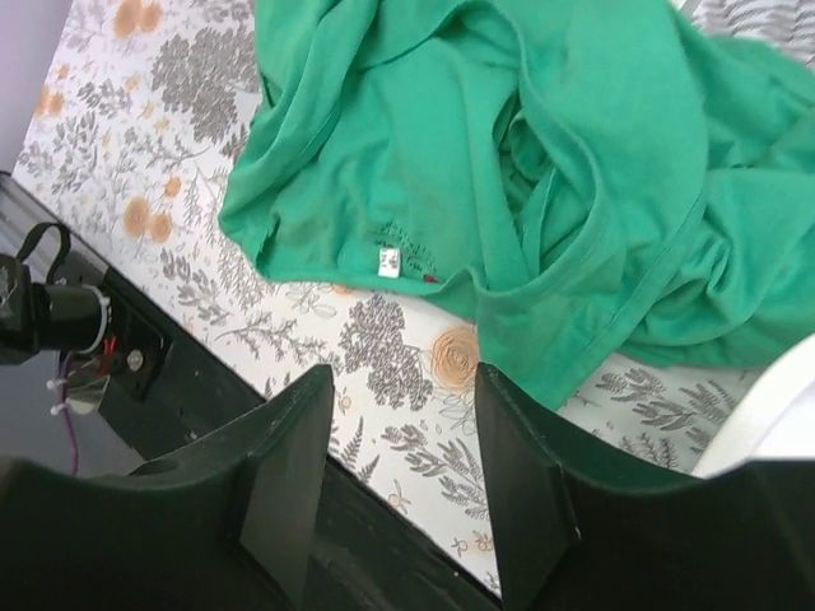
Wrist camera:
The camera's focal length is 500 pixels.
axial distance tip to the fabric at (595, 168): 9 centimetres
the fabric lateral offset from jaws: 8 centimetres to the right
